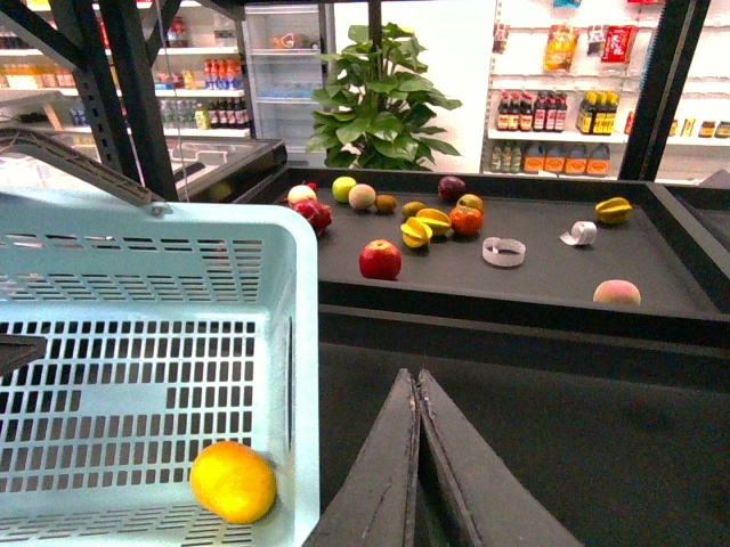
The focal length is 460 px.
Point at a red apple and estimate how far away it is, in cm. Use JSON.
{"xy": [379, 260], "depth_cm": 103.1}
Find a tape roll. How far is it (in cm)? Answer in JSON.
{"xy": [502, 252], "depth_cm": 113.9}
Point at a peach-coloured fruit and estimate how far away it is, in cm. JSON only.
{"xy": [616, 292], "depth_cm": 88.4}
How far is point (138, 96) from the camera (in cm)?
77.1
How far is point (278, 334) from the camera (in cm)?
48.3
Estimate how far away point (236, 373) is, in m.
0.521
